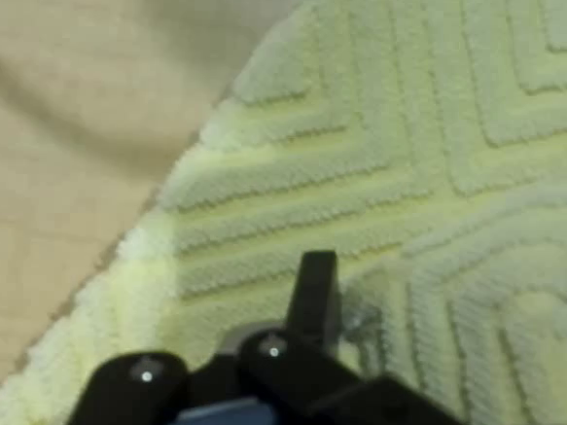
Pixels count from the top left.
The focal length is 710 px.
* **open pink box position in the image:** Not visible
